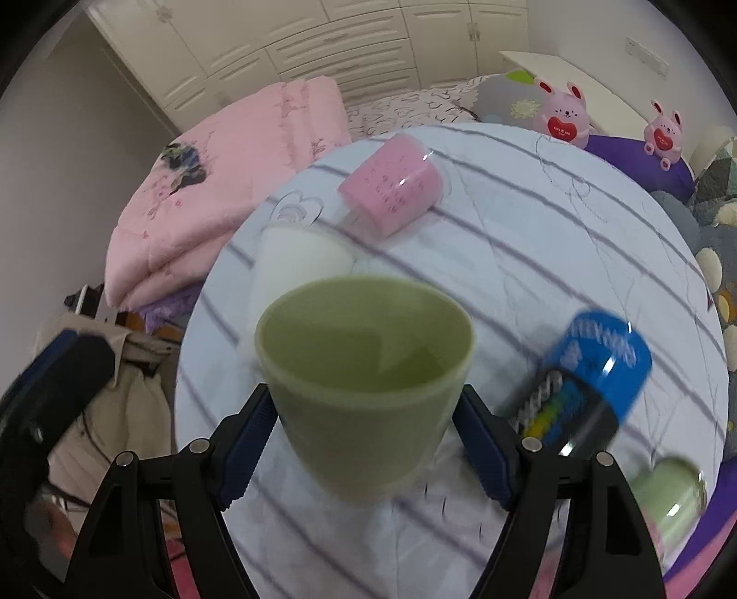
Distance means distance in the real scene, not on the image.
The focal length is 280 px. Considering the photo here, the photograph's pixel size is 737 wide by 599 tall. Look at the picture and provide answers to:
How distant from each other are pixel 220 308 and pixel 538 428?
0.264 meters

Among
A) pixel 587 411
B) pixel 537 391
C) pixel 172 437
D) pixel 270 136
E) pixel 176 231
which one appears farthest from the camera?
pixel 270 136

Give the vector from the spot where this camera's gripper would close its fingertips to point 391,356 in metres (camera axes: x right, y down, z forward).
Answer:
(0.012, -0.017, 0.004)

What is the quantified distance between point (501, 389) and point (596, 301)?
0.334 feet

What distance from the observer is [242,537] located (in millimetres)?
157

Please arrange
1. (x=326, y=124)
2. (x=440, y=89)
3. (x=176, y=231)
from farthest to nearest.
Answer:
(x=440, y=89), (x=326, y=124), (x=176, y=231)

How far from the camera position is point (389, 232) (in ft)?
0.679

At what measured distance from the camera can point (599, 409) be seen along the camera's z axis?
3.47 inches

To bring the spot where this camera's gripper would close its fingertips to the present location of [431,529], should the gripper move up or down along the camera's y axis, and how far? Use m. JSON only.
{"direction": "down", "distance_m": 0.095}

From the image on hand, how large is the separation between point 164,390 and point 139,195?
2.388 ft

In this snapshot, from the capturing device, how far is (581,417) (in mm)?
90

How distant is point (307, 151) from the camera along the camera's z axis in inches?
27.28

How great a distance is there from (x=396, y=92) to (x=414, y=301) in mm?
1844

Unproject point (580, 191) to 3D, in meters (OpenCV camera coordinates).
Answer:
(0.202, -0.116, 0.189)

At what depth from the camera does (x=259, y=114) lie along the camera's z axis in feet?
2.627

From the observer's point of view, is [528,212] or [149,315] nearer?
[528,212]

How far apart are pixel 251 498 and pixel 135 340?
0.642m

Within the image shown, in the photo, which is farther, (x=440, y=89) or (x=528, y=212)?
(x=440, y=89)

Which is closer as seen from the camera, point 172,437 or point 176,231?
point 172,437

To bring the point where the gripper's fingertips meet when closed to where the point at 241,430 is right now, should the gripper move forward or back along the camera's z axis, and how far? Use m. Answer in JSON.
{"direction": "back", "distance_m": 0.047}

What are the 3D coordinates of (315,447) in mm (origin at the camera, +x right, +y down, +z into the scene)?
(-17, 48, 94)

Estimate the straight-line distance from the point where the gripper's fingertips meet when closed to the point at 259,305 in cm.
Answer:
8.6

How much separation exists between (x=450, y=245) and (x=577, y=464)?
176mm

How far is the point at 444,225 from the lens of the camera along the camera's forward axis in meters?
0.214

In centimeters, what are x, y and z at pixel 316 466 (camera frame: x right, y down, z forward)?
(-1.9, 6.2, 10.5)

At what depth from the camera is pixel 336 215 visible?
24.6 cm

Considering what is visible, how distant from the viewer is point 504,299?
7.07 inches
